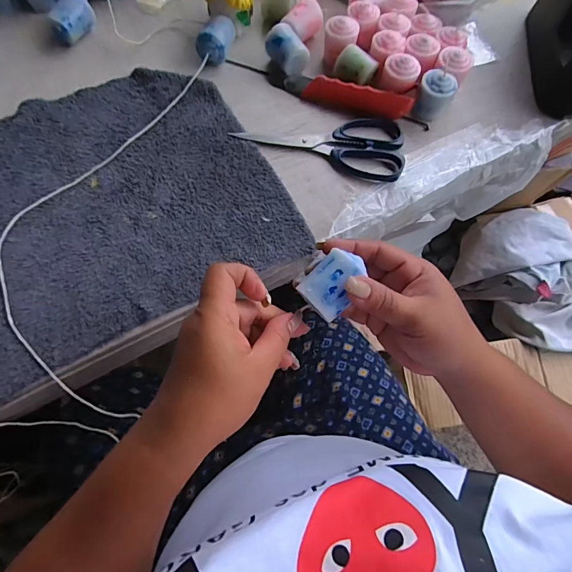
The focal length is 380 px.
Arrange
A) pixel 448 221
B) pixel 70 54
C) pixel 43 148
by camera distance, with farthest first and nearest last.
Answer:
1. pixel 448 221
2. pixel 70 54
3. pixel 43 148

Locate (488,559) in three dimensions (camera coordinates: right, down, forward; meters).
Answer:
(0.097, 0.130, 0.180)

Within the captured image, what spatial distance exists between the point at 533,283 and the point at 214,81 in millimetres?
610

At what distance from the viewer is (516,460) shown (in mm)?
291

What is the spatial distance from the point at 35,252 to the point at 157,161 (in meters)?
0.144

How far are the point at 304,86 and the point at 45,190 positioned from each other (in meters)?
0.296

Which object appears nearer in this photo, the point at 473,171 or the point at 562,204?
the point at 473,171

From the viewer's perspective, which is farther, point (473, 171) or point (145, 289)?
point (473, 171)

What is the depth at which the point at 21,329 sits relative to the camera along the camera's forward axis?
12.43 inches

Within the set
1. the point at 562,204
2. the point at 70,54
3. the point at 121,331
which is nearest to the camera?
the point at 121,331

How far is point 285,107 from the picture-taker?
42.8 centimetres

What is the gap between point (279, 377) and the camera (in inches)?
18.48

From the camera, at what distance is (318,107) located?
1.422 feet

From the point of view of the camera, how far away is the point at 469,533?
0.191m

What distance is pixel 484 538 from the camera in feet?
0.619

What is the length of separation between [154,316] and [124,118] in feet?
0.767

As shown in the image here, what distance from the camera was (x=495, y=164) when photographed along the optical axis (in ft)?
1.405

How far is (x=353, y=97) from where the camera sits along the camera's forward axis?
420 millimetres

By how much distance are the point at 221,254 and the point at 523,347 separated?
0.589 meters

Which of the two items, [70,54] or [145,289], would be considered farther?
[70,54]

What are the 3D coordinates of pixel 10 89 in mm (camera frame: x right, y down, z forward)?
(-307, -219, 422)

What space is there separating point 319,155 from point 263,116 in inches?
3.15

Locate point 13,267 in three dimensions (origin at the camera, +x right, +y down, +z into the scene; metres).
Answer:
(-0.242, -0.016, 0.336)
